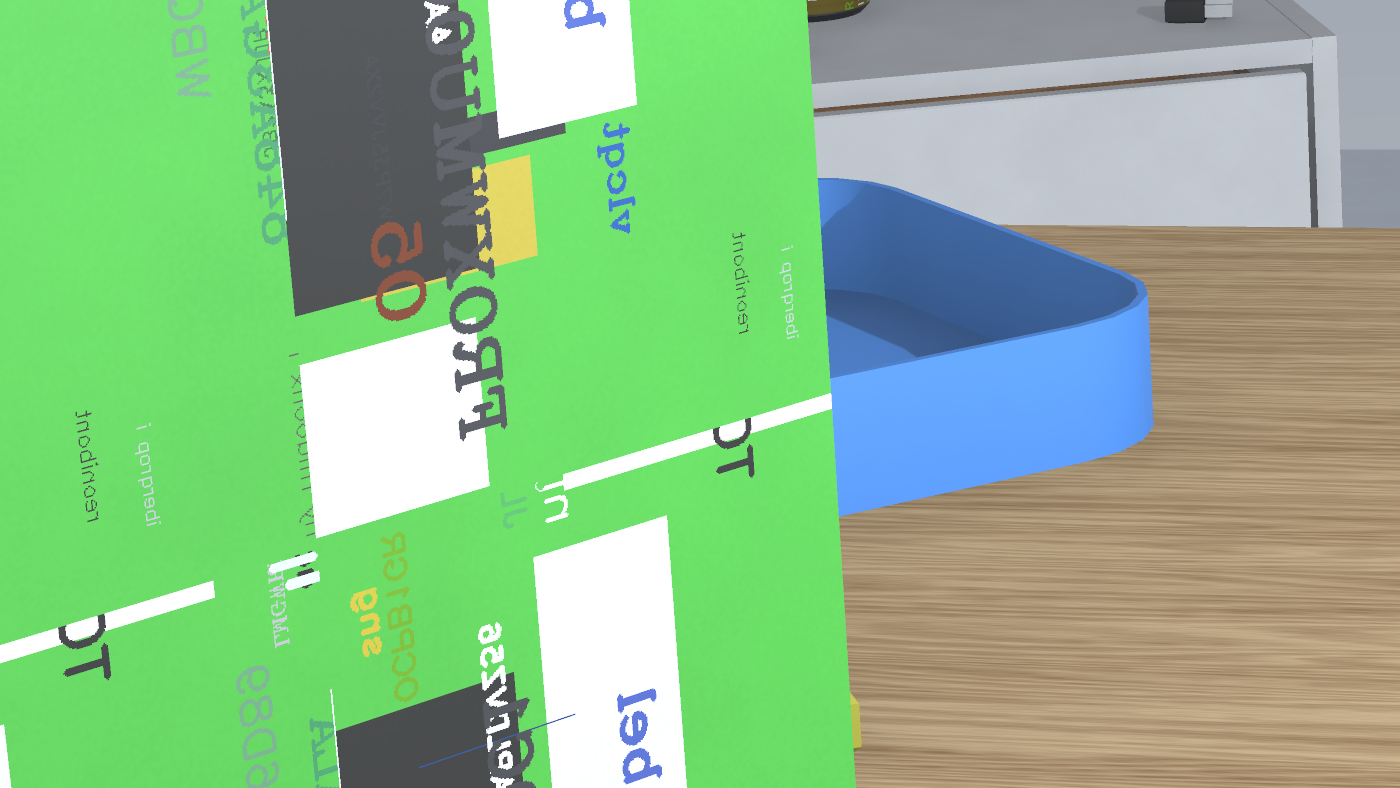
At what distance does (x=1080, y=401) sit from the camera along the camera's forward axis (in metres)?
1.209

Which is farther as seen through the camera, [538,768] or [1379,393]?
[1379,393]

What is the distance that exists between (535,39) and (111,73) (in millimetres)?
66

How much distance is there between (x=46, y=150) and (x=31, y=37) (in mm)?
14

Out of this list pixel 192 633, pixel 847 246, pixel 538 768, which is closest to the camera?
pixel 192 633

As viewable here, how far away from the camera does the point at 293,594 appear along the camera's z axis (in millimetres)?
614

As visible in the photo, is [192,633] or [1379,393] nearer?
[192,633]

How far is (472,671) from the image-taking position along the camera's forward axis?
63.6cm

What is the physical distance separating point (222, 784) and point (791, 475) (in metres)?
0.101

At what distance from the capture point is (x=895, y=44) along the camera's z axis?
8.272 ft

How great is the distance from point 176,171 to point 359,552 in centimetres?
6.0

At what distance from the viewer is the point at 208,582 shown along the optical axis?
23.83 inches

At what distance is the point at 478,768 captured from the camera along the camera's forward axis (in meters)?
0.640

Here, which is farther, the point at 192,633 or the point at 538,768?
the point at 538,768

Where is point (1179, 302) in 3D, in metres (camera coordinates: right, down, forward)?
(0.138, -0.026, 1.356)

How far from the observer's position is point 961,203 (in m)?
2.455

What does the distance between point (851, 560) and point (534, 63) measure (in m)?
0.534

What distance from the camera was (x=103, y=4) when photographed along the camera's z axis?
1.903ft

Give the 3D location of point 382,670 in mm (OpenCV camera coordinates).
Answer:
(-42, 37, 626)

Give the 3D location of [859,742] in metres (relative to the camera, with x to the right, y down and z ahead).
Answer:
(0.034, 0.075, 1.018)

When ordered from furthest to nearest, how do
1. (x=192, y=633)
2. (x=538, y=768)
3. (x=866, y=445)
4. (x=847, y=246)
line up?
1. (x=847, y=246)
2. (x=866, y=445)
3. (x=538, y=768)
4. (x=192, y=633)

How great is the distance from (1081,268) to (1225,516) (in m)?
0.126

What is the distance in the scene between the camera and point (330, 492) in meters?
0.615
